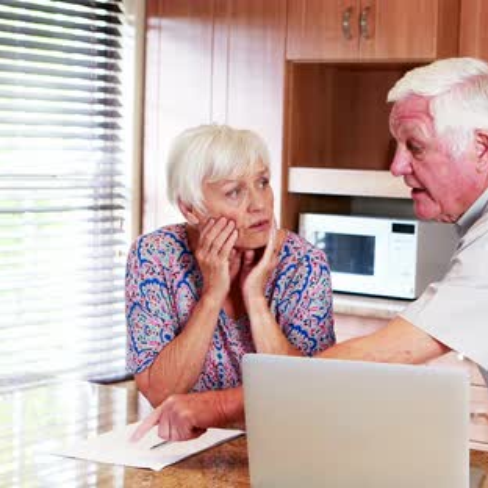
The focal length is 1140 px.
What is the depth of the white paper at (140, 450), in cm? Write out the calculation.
Opposite edges: (56, 453), (243, 432)
Physical size ≈ 29.6 cm
Size in the image = sqrt((243 - 56)^2 + (453 - 432)^2) = 188 px
Depth = focal length * physical size / size in the image = 1140 * 29.6 / 188 = 179.5 cm
